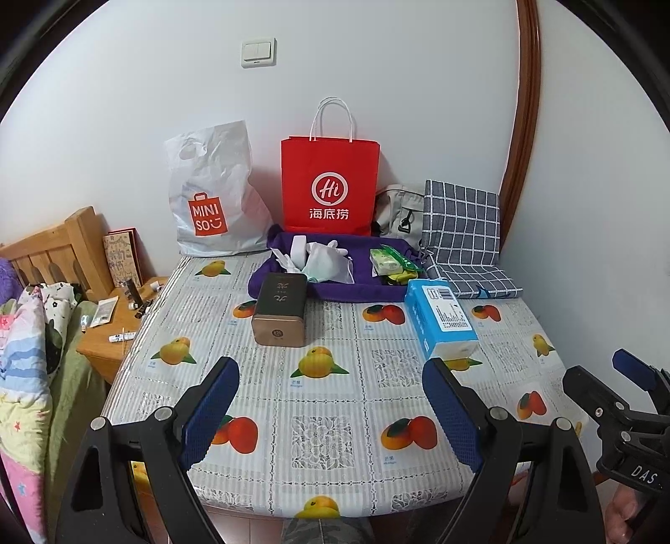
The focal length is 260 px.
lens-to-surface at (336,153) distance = 52.4 centimetres
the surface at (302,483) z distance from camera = 24.5 centimetres
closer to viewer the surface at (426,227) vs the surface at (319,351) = the surface at (319,351)
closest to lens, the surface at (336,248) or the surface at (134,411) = the surface at (134,411)
